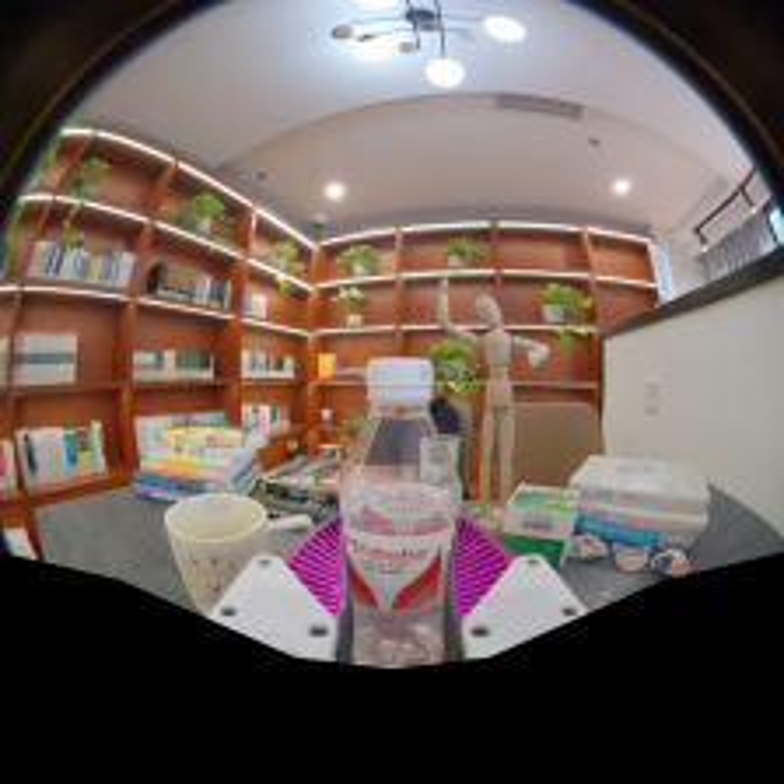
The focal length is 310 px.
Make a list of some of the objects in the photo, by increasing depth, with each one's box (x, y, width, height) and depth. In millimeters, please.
- white mug: [164, 494, 148, 122], 217 mm
- green and white box: [500, 483, 78, 84], 289 mm
- wooden mannequin figure: [438, 280, 112, 252], 379 mm
- stacked book: [133, 424, 133, 76], 440 mm
- beige chair: [514, 402, 92, 84], 913 mm
- stacked book: [133, 350, 81, 32], 1236 mm
- stacked book: [147, 262, 84, 46], 1242 mm
- green potted plant: [542, 284, 50, 66], 1897 mm
- stacked book: [245, 290, 21, 28], 1981 mm
- stacked book: [242, 350, 52, 28], 2027 mm
- green potted plant: [444, 238, 36, 32], 2137 mm
- green potted plant: [430, 340, 50, 59], 2178 mm
- green potted plant: [336, 245, 46, 31], 2360 mm
- green potted plant: [332, 287, 36, 39], 2430 mm

